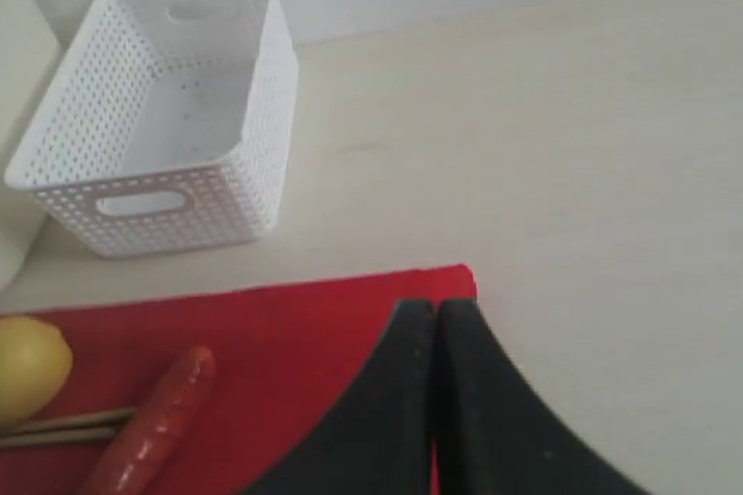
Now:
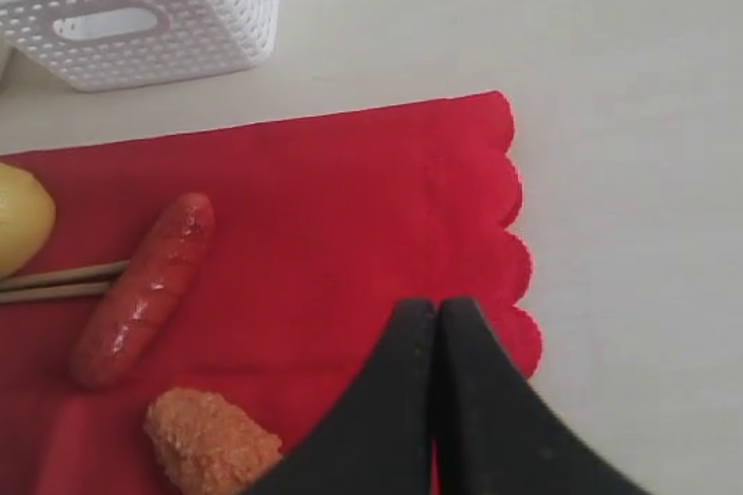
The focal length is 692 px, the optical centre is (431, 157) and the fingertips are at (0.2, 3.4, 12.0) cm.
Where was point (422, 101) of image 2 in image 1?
[402, 272]
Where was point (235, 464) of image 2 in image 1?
out of view
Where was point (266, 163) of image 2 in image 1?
[265, 321]
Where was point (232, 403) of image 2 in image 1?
out of view
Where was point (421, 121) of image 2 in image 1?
[400, 287]
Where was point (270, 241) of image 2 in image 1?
[264, 390]
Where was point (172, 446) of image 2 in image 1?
out of view
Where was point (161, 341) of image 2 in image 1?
[160, 480]
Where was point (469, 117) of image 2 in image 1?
[439, 284]
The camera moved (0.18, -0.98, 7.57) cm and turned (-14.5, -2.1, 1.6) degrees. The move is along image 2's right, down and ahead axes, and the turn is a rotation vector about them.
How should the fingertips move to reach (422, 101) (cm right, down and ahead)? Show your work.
Same point in image 1: (402, 272)
Lens distortion: small
Without the rotation = (402, 272) rotated by (14.5, 2.1, -1.6) degrees = (428, 96)
Disparity in x = 428 - 422 = 6 px, too small to triangulate
Depth: about 34.4 cm
Right of the camera = (x - centre x) * depth / focal length = (422 - 431) * 34.4 / 692 = -0.4 cm
Down from the camera = (y - centre y) * depth / focal length = (101 - 157) * 34.4 / 692 = -2.8 cm
Offset = (right, down, depth) - fingertips = (-0.4, -2.8, 34.4) - (0.2, 3.4, 12.0) = (-0.6, -6.2, 22.4) cm
Would closing now pinch that exact spot? no
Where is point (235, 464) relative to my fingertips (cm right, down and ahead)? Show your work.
Same point in image 1: out of view, so can't triangulate
Depth: about 26.9 cm
Right of the camera: about -7.5 cm
Down from the camera: about 11.8 cm
Offset = (right, down, depth) - fingertips = (-7.5, 11.8, 26.9) - (0.2, 3.4, 12.0) = (-7.7, 8.4, 14.9) cm
Would closing now pinch that exact spot? no
